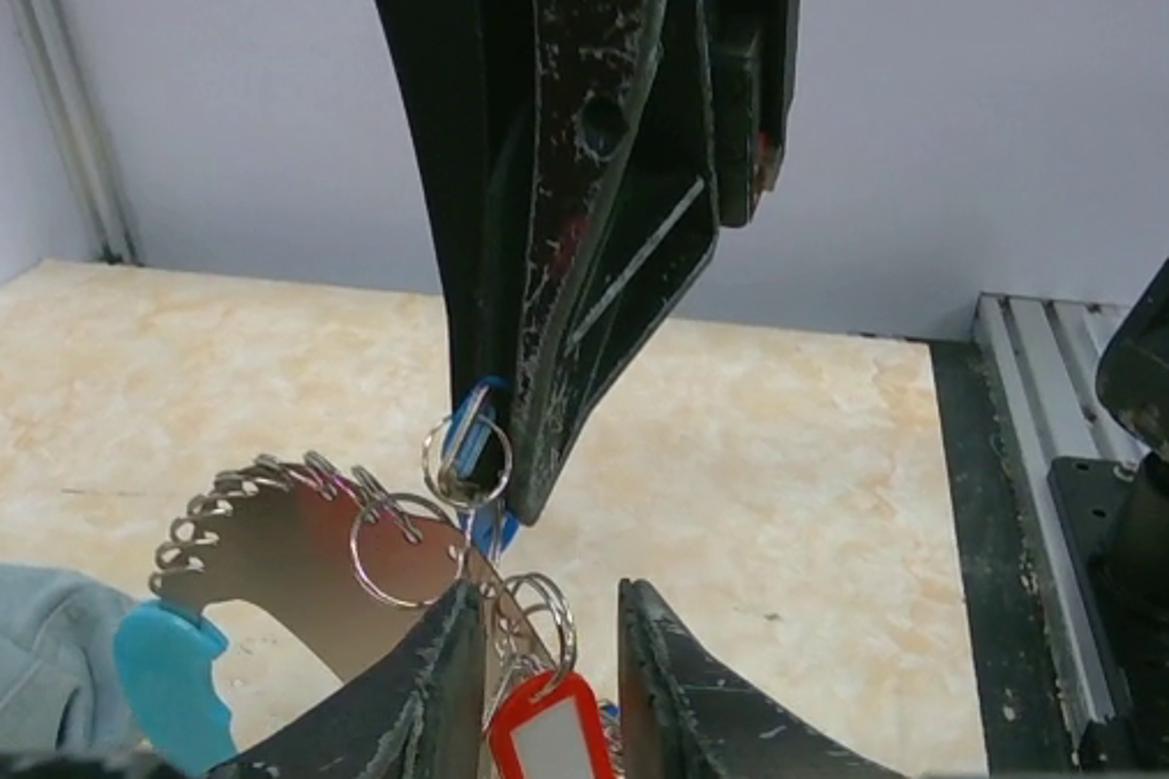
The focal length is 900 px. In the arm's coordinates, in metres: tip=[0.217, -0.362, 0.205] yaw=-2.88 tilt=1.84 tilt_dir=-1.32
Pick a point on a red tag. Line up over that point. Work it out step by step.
Red tag: pixel (547, 745)
Going straight down, the gripper lands at: (564, 725)
Gap right in the picture ≈ -0.003 m
Gap up in the picture ≈ 0.000 m
Picture right, in the arm's axes = (cos(yaw), sin(yaw)) = (cos(-2.88), sin(-2.88)) = (-0.966, -0.259)
Picture up, in the arm's axes = (-sin(yaw), cos(yaw)) = (0.259, -0.966)
Move = gap right * picture right + gap up * picture up = -0.003 * (-0.966, -0.259) + 0.000 * (0.259, -0.966) = (0.003, 0.001) m
Goal = tip + move = (0.217, -0.362) + (0.003, 0.001) = (0.220, -0.361) m
Distance to move = sqrt(0.003^2 + 0.001^2) = 0.003 m
Lined up to begin with (within 0.02 m)? 0.003 < 0.02, so yes
